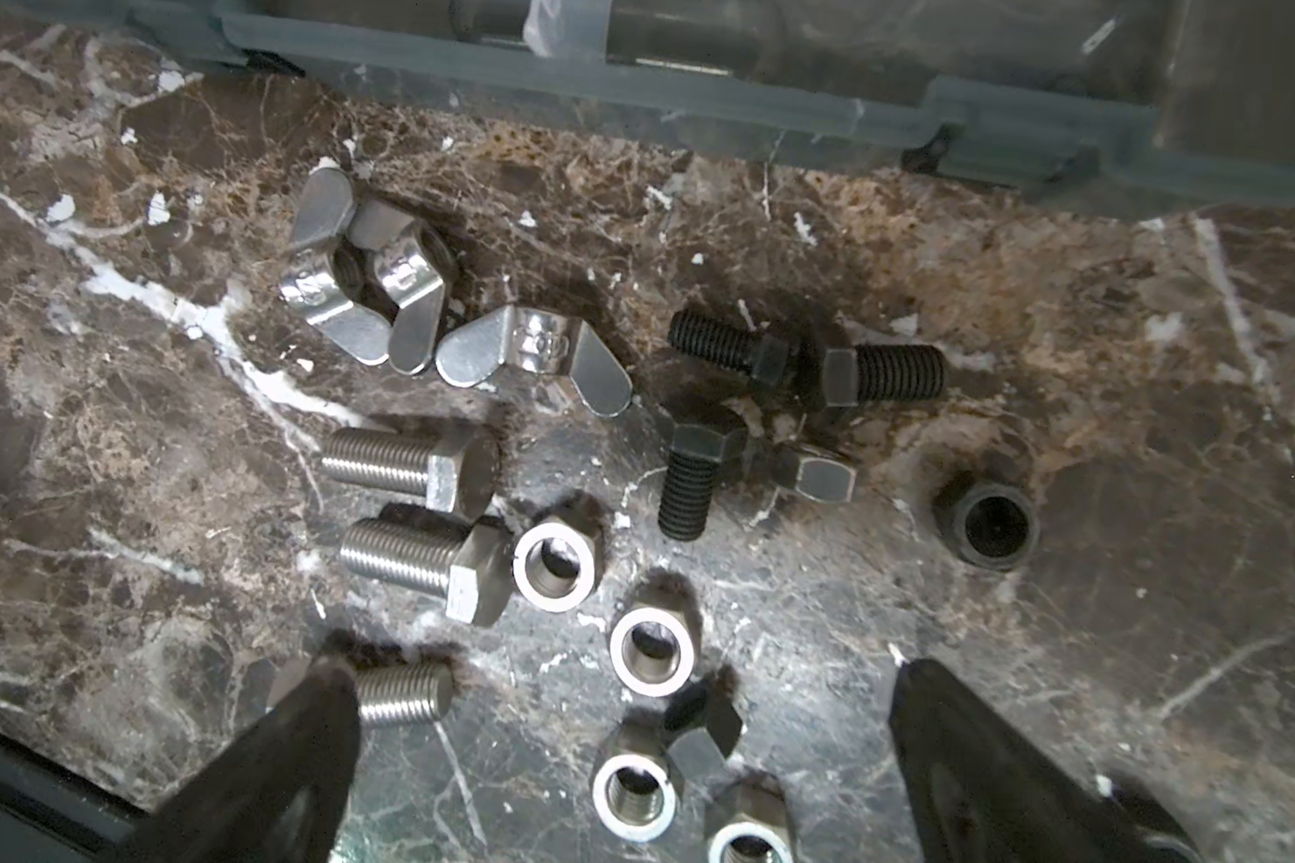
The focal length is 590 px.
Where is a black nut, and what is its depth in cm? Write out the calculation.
Location: (701, 720)
Endpoints: (666, 753), (733, 706)
Apparent span = √((733 - 666)² + (753 - 706)²) = 82 px
Physical span ≈ 2.1 cm
Distance from the camera = focal length · physical span / apparent span = 590 · 2.1 / 82 = 15.1 cm
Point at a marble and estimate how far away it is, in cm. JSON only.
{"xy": [66, 395], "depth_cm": 20.5}
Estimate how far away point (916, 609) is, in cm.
16.2
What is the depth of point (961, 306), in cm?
15.7
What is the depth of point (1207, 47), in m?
0.138
